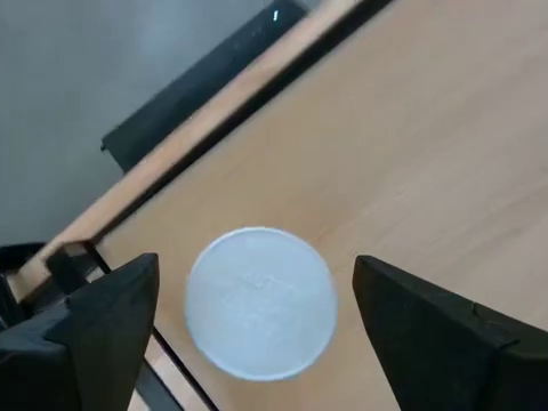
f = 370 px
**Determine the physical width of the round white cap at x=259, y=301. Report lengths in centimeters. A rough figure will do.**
Something like 4 cm.

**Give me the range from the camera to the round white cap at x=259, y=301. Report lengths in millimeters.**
106 mm from the camera.

